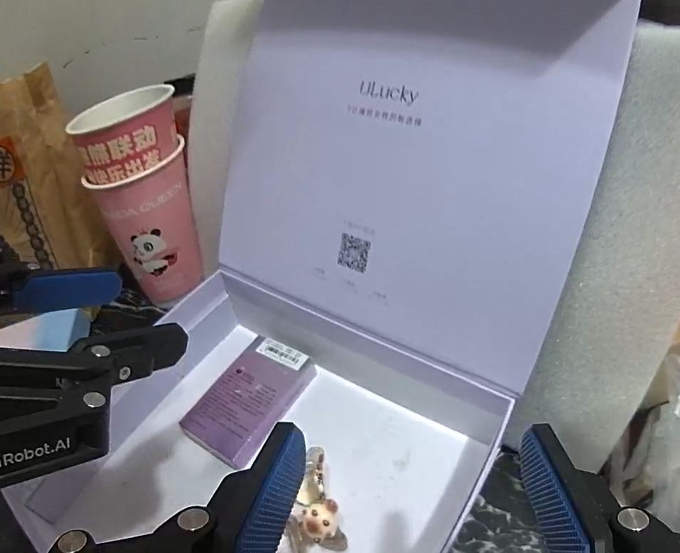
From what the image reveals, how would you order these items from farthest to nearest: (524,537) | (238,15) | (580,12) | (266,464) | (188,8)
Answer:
(188,8), (238,15), (524,537), (580,12), (266,464)

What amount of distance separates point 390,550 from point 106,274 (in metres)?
0.207

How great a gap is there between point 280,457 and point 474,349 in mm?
148

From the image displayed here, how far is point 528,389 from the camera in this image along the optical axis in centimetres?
21.7

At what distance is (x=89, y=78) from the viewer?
599mm

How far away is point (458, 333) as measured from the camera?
225 mm

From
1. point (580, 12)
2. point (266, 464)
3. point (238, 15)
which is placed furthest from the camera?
point (238, 15)

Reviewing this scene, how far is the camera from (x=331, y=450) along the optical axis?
261mm

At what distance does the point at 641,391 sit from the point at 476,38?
19.1cm

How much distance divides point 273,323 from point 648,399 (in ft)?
0.813

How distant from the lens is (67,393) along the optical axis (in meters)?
0.109

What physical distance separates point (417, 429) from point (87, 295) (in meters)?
0.208

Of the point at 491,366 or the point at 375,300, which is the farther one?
the point at 375,300

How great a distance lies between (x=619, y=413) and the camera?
180 mm

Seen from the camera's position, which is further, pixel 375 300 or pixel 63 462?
pixel 375 300

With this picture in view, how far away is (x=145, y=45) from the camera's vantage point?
52.6cm

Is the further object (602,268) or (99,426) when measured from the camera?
(602,268)

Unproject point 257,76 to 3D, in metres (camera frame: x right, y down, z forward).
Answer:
(-0.058, -0.131, 0.268)

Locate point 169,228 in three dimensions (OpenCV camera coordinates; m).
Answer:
(-0.136, -0.039, 0.331)

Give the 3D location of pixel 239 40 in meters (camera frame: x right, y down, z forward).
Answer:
(-0.076, -0.166, 0.276)

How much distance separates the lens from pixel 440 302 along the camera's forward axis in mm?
227

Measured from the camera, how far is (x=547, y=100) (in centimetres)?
17.5

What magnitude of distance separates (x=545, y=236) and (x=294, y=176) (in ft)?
0.491
